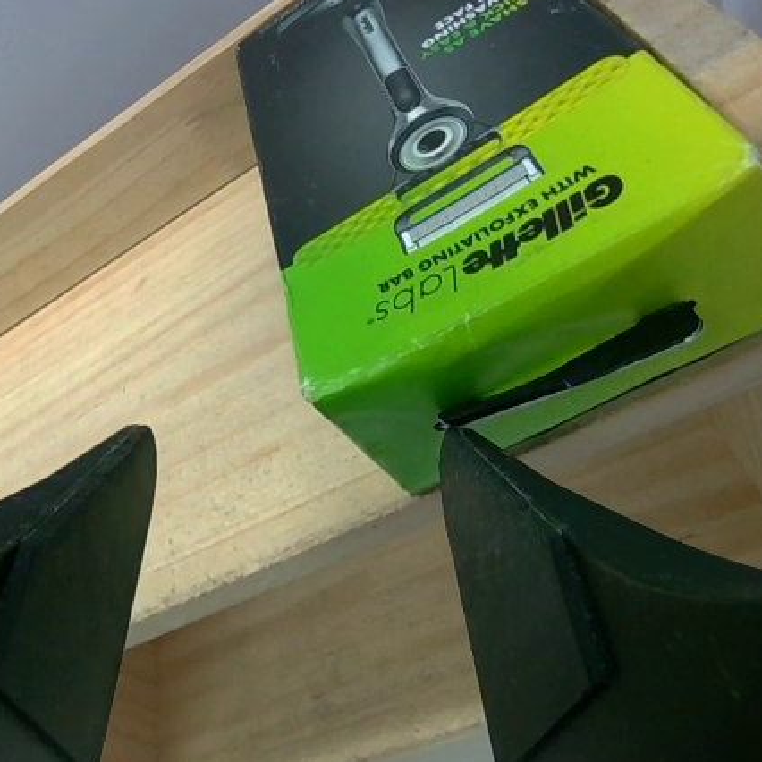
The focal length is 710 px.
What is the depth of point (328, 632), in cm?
41.7
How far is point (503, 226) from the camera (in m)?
0.15
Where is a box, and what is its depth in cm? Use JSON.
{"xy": [523, 226], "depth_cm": 14.7}
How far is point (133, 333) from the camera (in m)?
0.30
